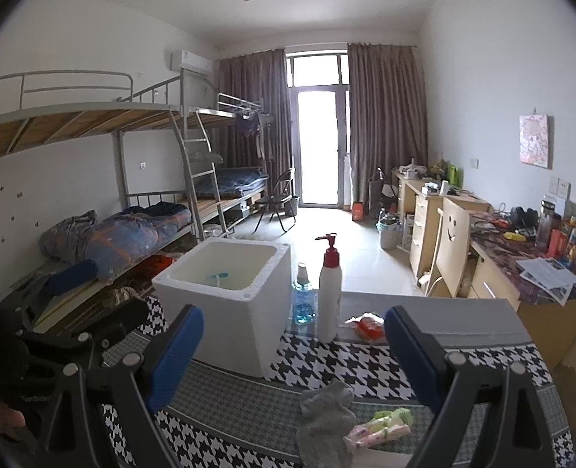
Query: Which sits further from the lens, the blue liquid bottle located at (303,299) or the point at (444,172)?
Result: point at (444,172)
Query: What distance separates the grey sock located at (325,428) from the blue liquid bottle located at (303,299) in meters?
Result: 0.24
Query: Say how much deeper the white pump bottle located at (330,291) sits than the pastel patterned cloth located at (377,428). [meters]
Result: 0.16
Query: Give me the range from the camera to the point at (219,203). [meters]
Result: 2.11
Query: Give the depth of the grey sock located at (325,428) relative to the camera. [meters]
Result: 0.23
Query: Measure how far the orange packet located at (368,323) and the pastel patterned cloth located at (377,428) are from each other. [meters]
Result: 0.21
Query: How far does the orange packet located at (368,323) lie from the point of view of this shot in meters?
Result: 0.40
Query: When you look at this photo, can you tell me which of the two, the white foam box located at (228,308) or the point at (244,153), is positioned farther away from the camera that took it?
Result: point at (244,153)
